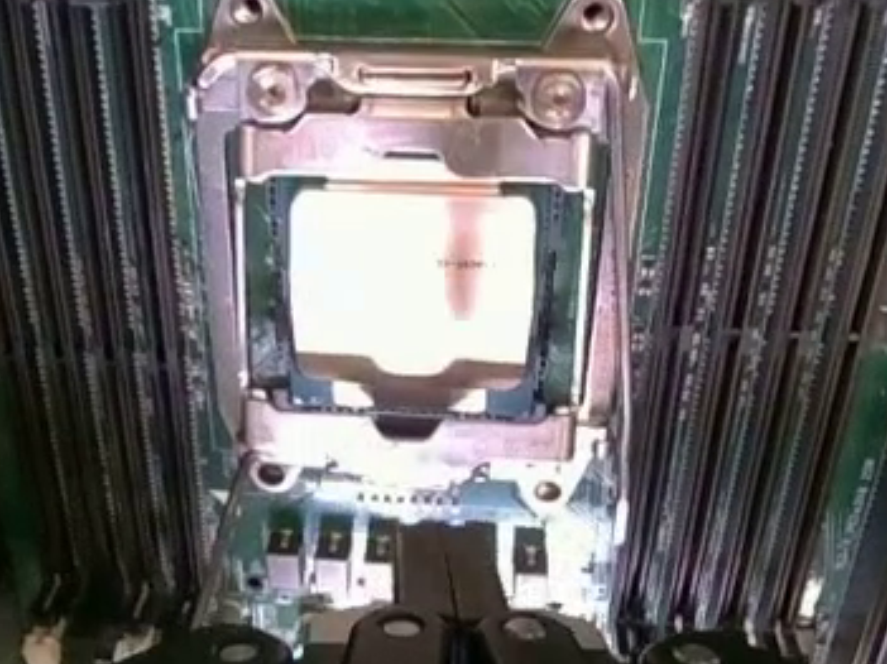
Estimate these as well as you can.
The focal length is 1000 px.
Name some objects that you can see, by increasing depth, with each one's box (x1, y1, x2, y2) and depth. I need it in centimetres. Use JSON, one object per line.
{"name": "black RAM slot", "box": [720, 0, 869, 621], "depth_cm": 15.8}
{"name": "black RAM slot", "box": [45, 5, 162, 571], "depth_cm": 17.7}
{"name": "black RAM slot", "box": [644, 3, 771, 626], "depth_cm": 18.0}

